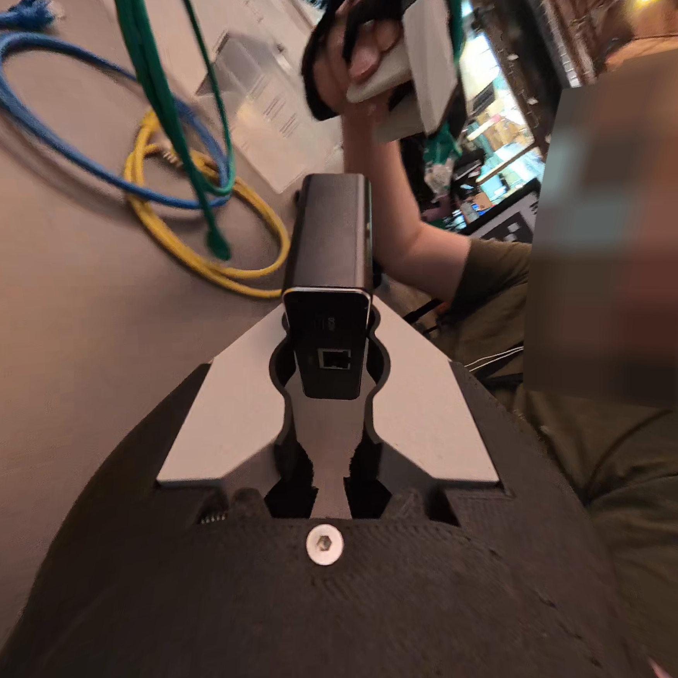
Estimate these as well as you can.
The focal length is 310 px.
Tell me the distance from the camera to the spot at (x=533, y=141). Measure in centimetres. No need to be exact. Tell me briefly.
About 481 centimeters.
how far away is the spot at (x=671, y=442) from the camera in this shot
Measure in centimetres. No need to be exact. Tell me briefly.
Close to 31 centimeters.
Please compare the spot at (x=191, y=312) and the spot at (x=35, y=344) and say which is nearer to the camera. Answer in a sentence.
The spot at (x=35, y=344) sits closer.
